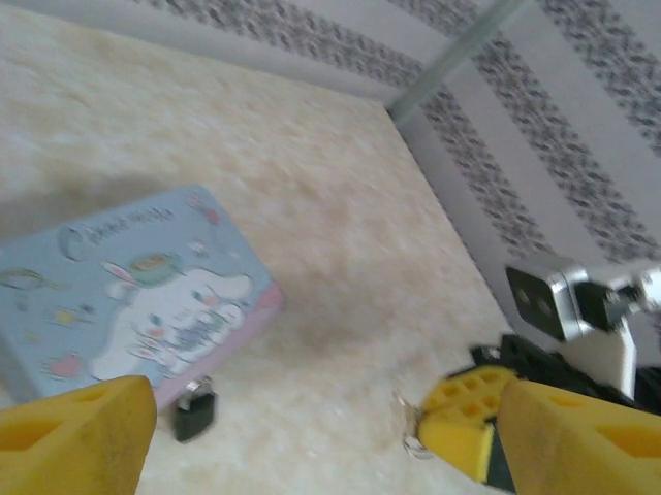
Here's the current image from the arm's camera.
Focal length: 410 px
Say someone nudges the tin at [135, 299] straight away from the middle of the picture. Would it slide right or left? Return JSON. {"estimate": "left"}
With the camera held level facing north, which way from centre lies the tin at [135, 299], east or west? Return JSON. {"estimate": "west"}
